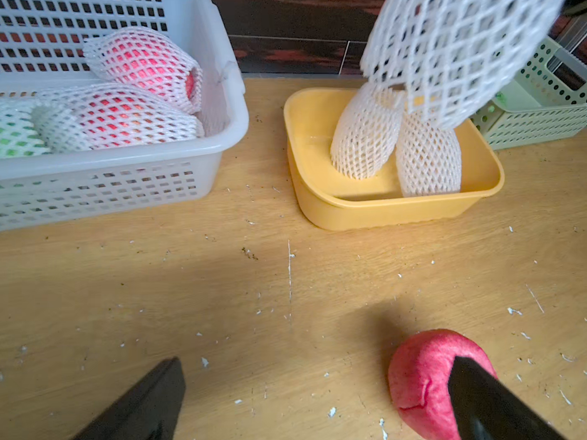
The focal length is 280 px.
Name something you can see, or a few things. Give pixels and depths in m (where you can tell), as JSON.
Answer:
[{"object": "bare red apple", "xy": [427, 386], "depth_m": 0.178}, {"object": "empty white foam net", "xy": [464, 35]}, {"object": "yellow tray", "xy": [377, 214], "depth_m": 0.275}]

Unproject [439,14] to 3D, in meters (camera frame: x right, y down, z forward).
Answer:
(0.082, -0.108, 0.150)

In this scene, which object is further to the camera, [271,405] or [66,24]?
[66,24]

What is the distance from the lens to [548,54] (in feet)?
1.630

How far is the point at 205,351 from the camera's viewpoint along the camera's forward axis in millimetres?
231

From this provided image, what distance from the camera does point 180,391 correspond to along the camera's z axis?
0.099m

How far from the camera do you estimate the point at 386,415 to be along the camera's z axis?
22.4 cm

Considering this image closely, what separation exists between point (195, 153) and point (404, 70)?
0.154m

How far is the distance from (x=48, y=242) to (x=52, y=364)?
98mm

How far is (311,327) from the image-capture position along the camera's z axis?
0.251 meters

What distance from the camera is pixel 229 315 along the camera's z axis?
0.811ft

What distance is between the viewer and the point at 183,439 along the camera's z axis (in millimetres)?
202

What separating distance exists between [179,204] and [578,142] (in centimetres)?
68.0

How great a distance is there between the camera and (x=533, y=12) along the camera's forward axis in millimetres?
132

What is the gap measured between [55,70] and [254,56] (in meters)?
0.245

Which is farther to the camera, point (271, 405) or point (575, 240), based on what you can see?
point (575, 240)

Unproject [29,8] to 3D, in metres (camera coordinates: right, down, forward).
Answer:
(-0.268, -0.202, 0.299)

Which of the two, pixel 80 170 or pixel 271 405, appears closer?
pixel 80 170
